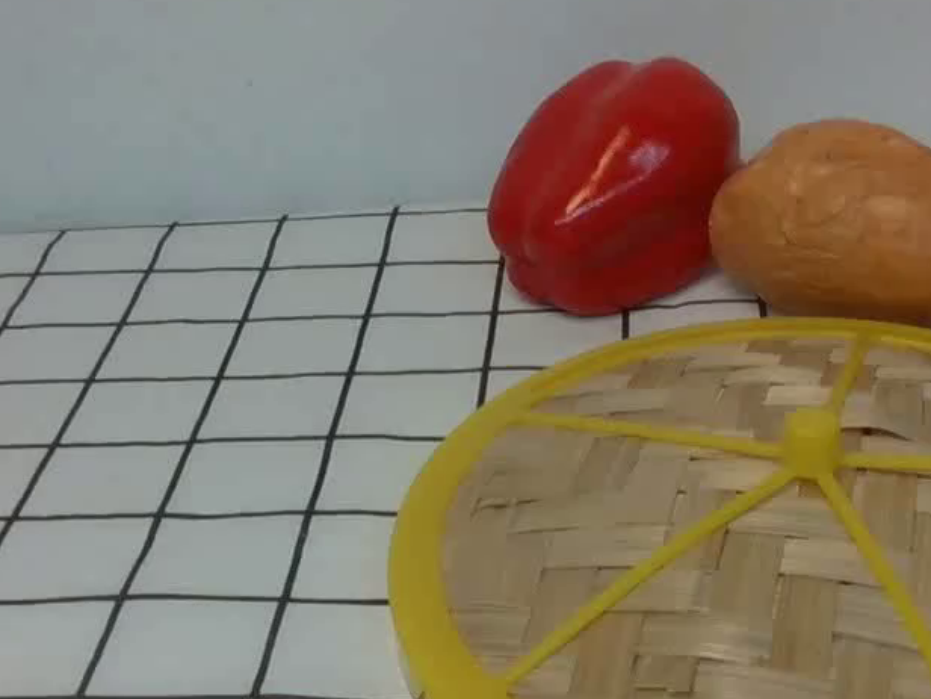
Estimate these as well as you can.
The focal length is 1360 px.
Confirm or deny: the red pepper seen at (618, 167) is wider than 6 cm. yes
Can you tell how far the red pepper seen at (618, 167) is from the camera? I'd say 451 mm.
